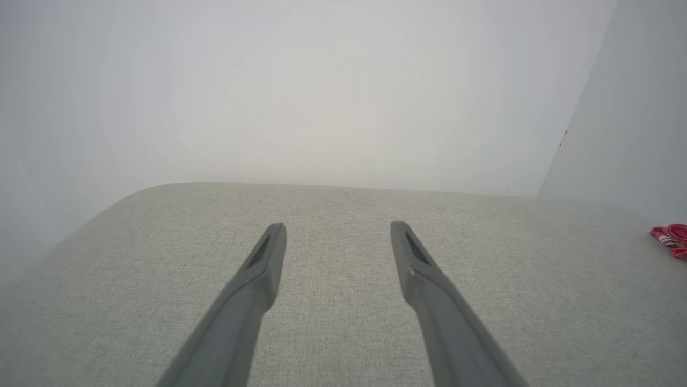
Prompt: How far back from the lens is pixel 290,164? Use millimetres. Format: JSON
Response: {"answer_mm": 662}

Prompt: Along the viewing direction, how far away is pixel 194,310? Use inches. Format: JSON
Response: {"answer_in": 9.6}

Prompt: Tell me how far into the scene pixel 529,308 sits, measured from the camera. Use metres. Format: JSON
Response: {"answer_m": 0.264}

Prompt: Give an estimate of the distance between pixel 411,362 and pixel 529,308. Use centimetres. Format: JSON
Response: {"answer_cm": 14.5}

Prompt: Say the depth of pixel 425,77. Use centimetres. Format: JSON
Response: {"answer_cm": 59.9}

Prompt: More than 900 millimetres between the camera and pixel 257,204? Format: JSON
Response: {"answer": false}

